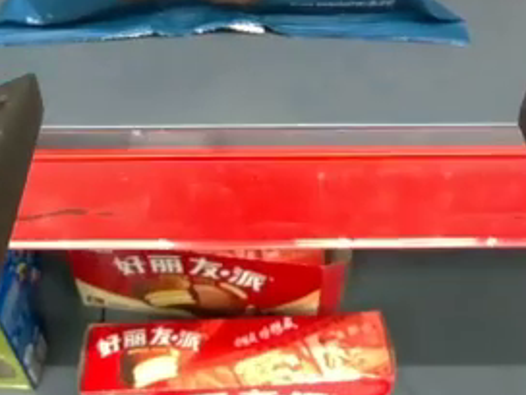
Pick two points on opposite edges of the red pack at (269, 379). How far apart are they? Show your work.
Actual size ≈ 24.7 cm
Edge pixels: (81, 387), (392, 374)
Size in pixels = sqrt((392 - 81)^2 + (387 - 374)^2) = 311 px
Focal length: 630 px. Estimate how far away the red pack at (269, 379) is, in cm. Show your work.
Distance from the camera = focal length * actual size / size in pixels = 630 * 24.7 / 311 = 50.0 cm
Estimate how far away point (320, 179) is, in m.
0.25
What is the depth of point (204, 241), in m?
0.26
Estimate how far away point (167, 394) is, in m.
0.49
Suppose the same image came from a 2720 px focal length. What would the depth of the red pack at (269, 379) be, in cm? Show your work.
Distance from the camera = focal length * actual size / size in pixels = 2720 * 24.7 / 311 = 216.0 cm
